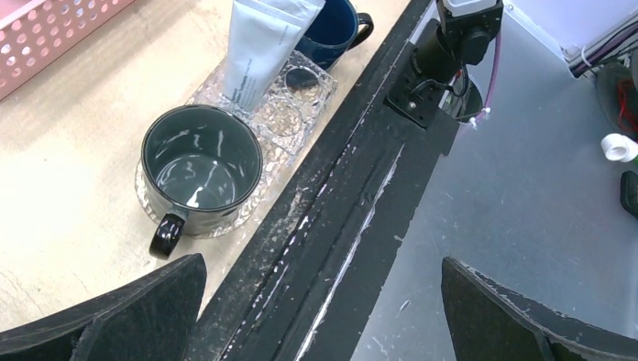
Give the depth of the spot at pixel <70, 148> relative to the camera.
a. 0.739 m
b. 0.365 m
b.
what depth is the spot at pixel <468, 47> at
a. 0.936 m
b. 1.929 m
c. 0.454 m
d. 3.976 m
c.
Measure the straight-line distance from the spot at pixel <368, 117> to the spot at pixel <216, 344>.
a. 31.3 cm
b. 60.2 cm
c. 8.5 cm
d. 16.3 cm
a.
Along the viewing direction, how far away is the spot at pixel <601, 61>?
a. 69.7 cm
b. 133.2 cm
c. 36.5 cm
a.
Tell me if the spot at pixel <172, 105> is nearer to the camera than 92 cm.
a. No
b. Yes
b.
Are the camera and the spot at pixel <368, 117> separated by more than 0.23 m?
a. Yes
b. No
a.
